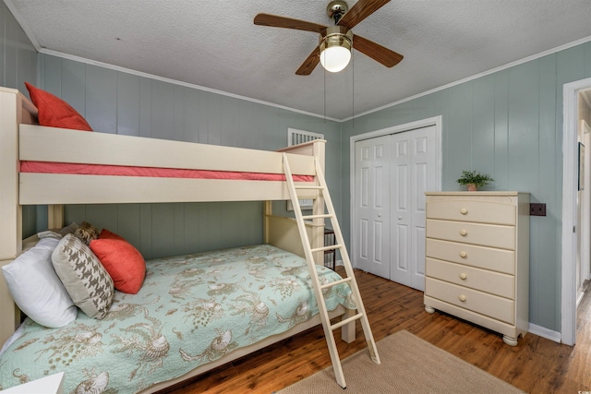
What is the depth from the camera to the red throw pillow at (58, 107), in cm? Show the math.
Edge pixels: (24, 82), (92, 130)
Physical span across the view ~ 46.3 cm
Span in pixels = sqrt((92 - 24)**2 + (130 - 82)**2) = 83 px
Focal length ~ 250 px
Depth = focal length * physical span / span in pixels = 250 * 46.3 / 83 = 139.5 cm
